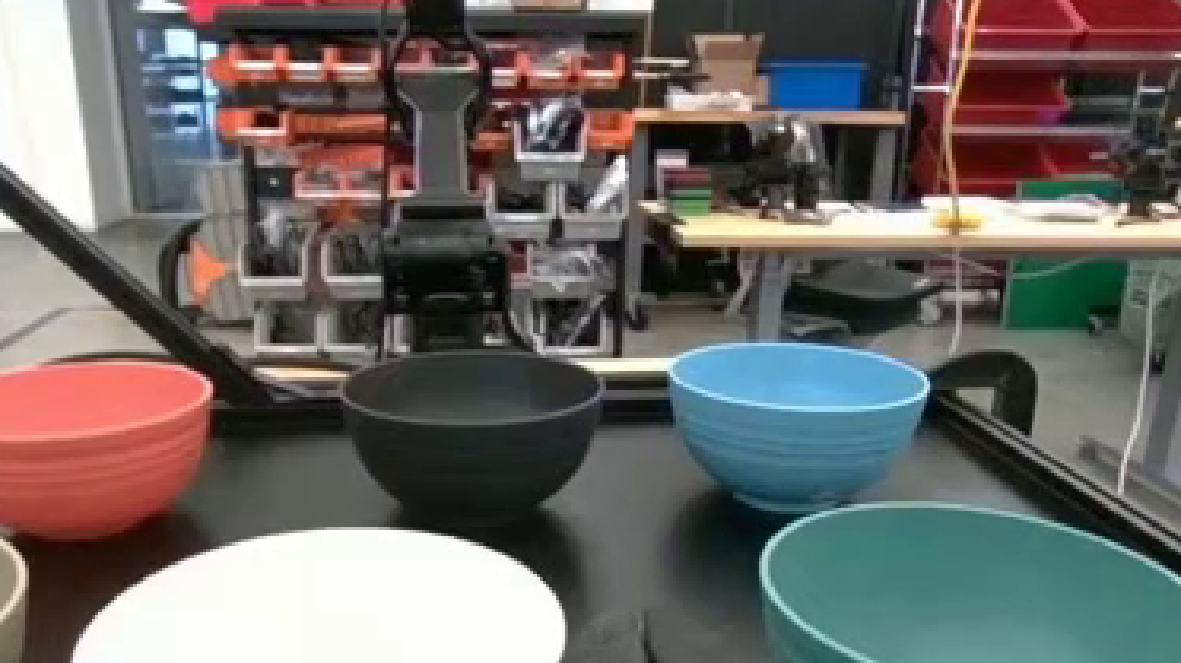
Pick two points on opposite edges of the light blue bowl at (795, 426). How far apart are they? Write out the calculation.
Real size ≈ 12.6 cm
Opposite edges: (680, 426), (915, 426)
Apparent size = 915 - 680 = 235 px
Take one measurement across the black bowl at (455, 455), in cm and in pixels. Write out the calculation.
Real size ≈ 12.8 cm
Opposite edges: (350, 437), (592, 437)
Apparent size = 592 - 350 = 242 px
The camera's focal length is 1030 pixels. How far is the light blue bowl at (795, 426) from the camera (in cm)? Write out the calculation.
Distance from the camera = focal length · real size / apparent size = 1030 · 12.6 / 235 = 55.2 cm
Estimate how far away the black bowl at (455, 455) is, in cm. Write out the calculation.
Distance from the camera = focal length · real size / apparent size = 1030 · 12.8 / 242 = 54.5 cm
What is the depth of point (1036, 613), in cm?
39.9
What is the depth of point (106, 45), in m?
5.099
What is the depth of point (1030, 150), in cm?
449.1
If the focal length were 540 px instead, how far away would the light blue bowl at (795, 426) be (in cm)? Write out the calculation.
Distance from the camera = focal length · real size / apparent size = 540 · 12.6 / 235 = 29.0 cm
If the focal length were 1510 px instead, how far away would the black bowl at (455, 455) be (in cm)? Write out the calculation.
Distance from the camera = focal length · real size / apparent size = 1510 · 12.8 / 242 = 79.9 cm
